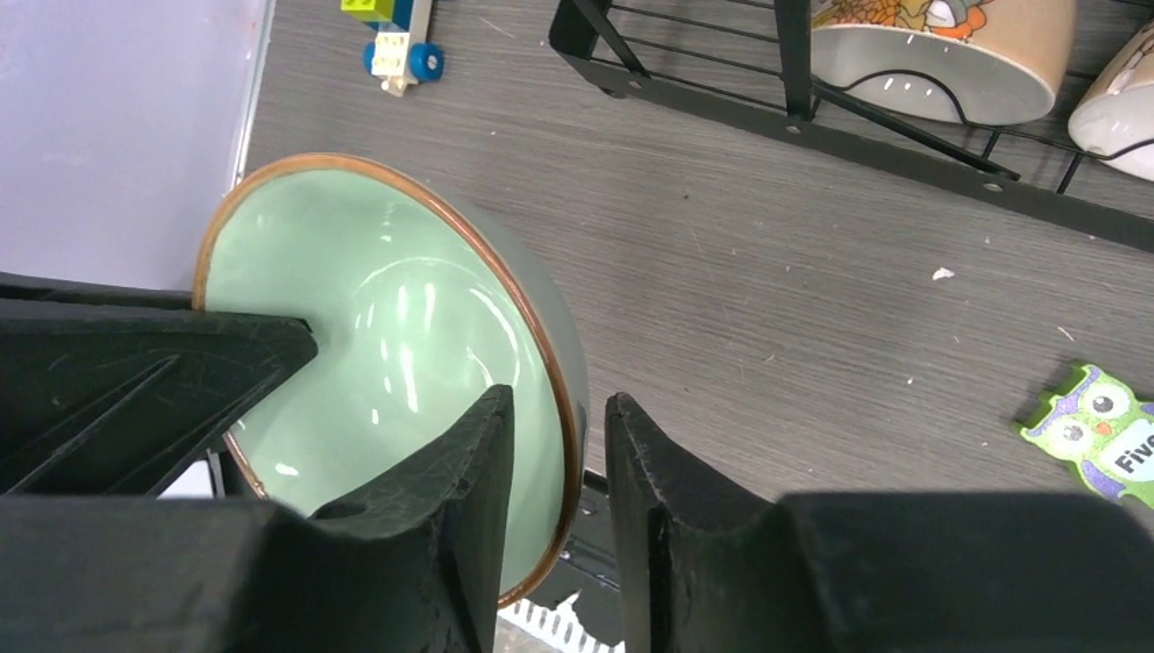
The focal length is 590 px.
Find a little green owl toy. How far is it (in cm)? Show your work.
Pixel: (1092, 429)
Edge pixels: (1079, 473), (1137, 398)
Span in the image = √((1137 − 1079)² + (473 − 398)²) = 95 px
True span ≈ 4.4 cm
Distance from the camera = focal length × true span ÷ span in the image = 590 × 4.4 ÷ 95 = 27.3 cm
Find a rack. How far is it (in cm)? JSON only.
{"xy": [702, 57], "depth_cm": 38.0}
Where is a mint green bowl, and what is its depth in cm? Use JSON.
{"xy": [338, 248], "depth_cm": 15.9}
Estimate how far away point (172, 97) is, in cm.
56.6
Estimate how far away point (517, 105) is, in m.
0.438
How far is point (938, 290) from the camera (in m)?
0.330
